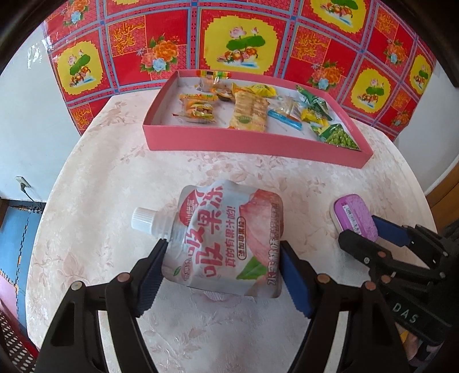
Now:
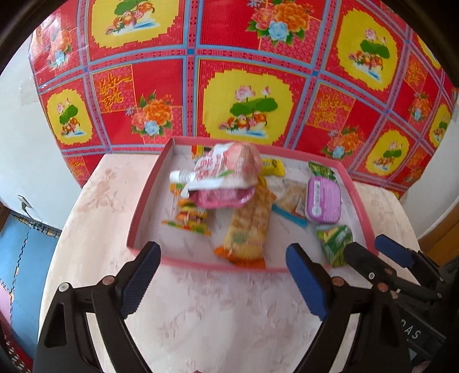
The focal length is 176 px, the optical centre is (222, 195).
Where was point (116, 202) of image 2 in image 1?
[127, 119]
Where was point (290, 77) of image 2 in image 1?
[273, 20]
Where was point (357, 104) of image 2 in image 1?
[333, 42]
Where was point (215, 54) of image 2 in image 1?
[214, 5]
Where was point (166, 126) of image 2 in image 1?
[172, 61]
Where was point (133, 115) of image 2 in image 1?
[143, 54]
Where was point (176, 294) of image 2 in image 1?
[187, 171]
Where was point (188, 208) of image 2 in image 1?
[196, 105]
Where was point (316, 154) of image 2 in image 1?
[303, 84]
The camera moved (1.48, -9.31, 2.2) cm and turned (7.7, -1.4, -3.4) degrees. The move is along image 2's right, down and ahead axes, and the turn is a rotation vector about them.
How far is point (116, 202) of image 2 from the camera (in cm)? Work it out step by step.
Match in image 1: (127, 119)
Lens distortion: too large to triangulate
Estimated depth ≈ 19.3 cm
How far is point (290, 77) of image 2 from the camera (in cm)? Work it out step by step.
Match in image 1: (273, 20)
Lens distortion: too large to triangulate
Estimated depth ≈ 16.3 cm
